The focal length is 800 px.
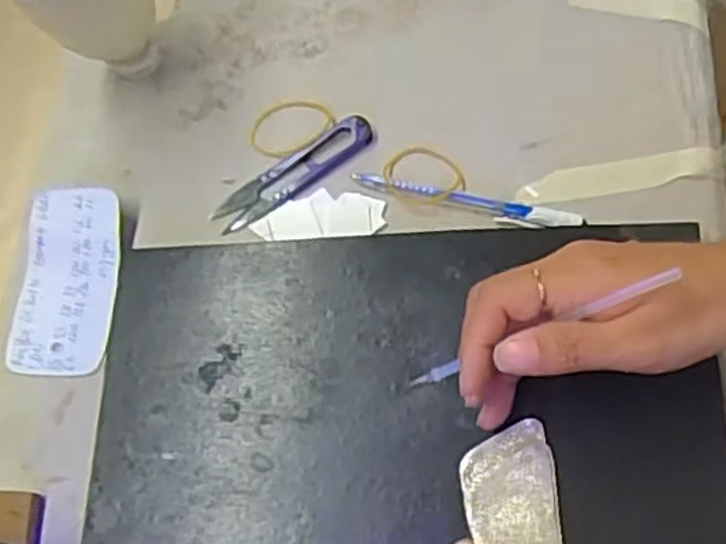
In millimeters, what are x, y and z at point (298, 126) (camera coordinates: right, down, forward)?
(-35, -84, 485)

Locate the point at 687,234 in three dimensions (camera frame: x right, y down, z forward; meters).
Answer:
(0.172, -0.021, 0.405)

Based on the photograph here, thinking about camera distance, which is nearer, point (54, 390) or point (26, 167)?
point (54, 390)

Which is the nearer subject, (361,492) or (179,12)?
(361,492)

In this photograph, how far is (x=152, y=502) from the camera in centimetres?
38.7

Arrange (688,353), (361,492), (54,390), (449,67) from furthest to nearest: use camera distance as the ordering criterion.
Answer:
(449,67) > (54,390) > (361,492) > (688,353)

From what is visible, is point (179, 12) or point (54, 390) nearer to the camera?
point (54, 390)

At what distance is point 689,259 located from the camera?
0.317 metres

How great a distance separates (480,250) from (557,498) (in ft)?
0.435

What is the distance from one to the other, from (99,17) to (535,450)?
0.321m

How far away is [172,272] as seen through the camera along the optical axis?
17.07 inches

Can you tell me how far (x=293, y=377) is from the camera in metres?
0.401

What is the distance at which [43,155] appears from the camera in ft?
1.643

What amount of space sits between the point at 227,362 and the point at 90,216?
4.82 inches

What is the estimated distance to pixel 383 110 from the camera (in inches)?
18.81

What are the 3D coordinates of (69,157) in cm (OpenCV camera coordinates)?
(-16.5, -6.4, 49.6)

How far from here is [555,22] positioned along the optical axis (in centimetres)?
48.8

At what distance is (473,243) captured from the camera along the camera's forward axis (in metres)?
0.415

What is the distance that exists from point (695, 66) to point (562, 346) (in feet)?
0.821

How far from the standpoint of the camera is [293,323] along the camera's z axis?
1.358ft

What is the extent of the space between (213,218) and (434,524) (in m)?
0.214

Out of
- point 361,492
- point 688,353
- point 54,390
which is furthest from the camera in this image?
point 54,390

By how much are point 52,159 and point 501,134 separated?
259 millimetres
